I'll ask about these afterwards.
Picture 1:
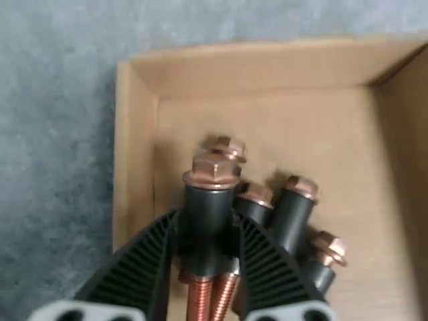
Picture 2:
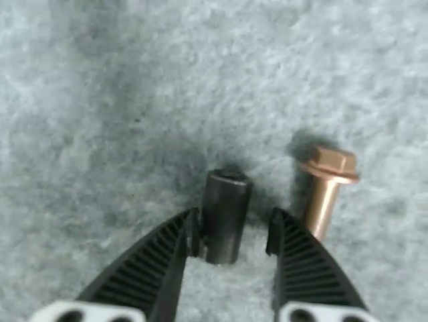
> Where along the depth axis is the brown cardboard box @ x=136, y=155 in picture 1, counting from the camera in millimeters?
145 millimetres.
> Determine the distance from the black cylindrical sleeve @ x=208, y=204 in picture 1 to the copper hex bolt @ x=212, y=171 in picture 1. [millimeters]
13 millimetres.
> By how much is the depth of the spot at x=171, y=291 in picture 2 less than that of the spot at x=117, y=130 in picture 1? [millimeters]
47 millimetres.
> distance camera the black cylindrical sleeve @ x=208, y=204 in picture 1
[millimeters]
116 millimetres.
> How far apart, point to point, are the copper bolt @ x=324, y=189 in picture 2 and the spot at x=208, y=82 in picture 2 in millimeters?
62 millimetres.
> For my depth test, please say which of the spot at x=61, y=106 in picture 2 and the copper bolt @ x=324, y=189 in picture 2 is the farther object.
The spot at x=61, y=106 in picture 2.
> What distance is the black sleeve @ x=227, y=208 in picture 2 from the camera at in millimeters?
110 millimetres.
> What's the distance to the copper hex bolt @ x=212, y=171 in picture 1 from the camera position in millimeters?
115 millimetres.
